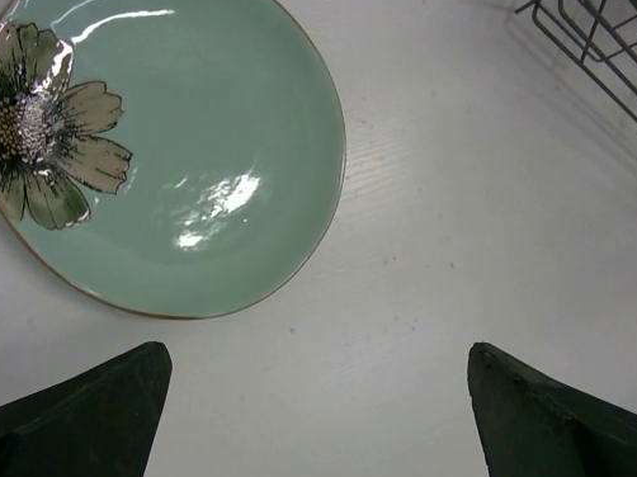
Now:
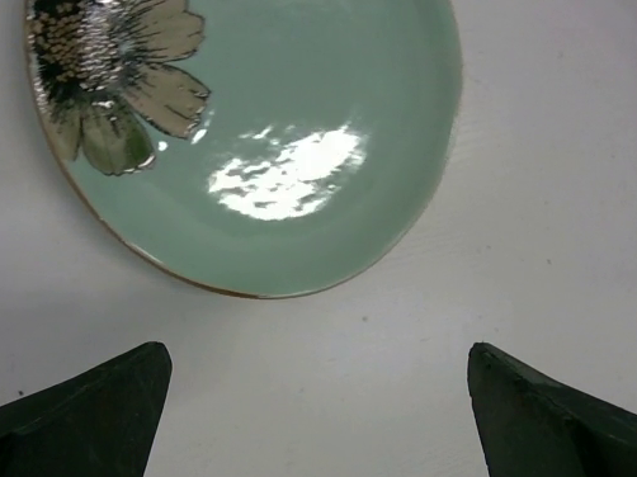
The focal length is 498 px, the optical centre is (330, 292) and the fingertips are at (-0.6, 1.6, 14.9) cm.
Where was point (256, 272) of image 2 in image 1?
[188, 296]
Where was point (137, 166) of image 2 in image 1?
[76, 220]
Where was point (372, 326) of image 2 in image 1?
[299, 337]
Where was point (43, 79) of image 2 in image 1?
out of view
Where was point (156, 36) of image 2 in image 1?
[82, 114]
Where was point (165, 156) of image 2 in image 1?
[99, 209]
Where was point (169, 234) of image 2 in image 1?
[108, 272]
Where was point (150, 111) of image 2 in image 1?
[83, 174]
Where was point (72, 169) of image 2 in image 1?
[20, 227]
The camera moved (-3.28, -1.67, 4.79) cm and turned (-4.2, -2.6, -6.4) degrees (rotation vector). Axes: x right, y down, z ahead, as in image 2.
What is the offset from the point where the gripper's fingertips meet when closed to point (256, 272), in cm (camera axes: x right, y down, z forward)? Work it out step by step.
In image 1: (188, 296)
Lens distortion: small
Corrected for the turn = (188, 296) rotated by (4.2, 2.6, 6.4) degrees = (214, 245)
Disparity in x = 214 - 256 = -42 px
Pixels from centre = 214 - 330 = -116 px
Depth = (focal length × move right - pixels from centre × move ahead) / disparity = (498 × (-3.28) - (-116) × 4.79) / (-42) = (-1633.44 - (-555.64)) / (-42) = -1077.8 / (-42) = 25.7 cm
Right of the camera = (x - centre x) × depth / focal length = (256 - 330) × 25.7 / 498 = -3.8 cm
Down from the camera = (y - centre y) × depth / focal length = (272 - 292) × 25.7 / 498 = -1.0 cm
From the fingertips = (right, down, depth) - fingertips = (-3.8, -1.0, 25.7) - (-0.6, 1.6, 14.9) = (-3.2, -2.6, 10.8) cm
If I closed now, would that point be between the fingertips? no
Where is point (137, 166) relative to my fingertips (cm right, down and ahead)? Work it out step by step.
In image 1: (76, 220)
Lens distortion: small, but the parallax is too slight for a reliable depth
Depth by eye ≈ 21.8 cm
Right of the camera = (x - centre x) × depth / focal length = (137 - 330) × 21.8 / 498 = -8.4 cm
Down from the camera = (y - centre y) × depth / focal length = (166 - 292) × 21.8 / 498 = -5.5 cm
From the fingertips = (right, down, depth) - fingertips = (-8.4, -5.5, 21.8) - (-0.6, 1.6, 14.9) = (-7.8, -7.1, 6.9) cm
If I closed now, would that point be between the fingertips? no
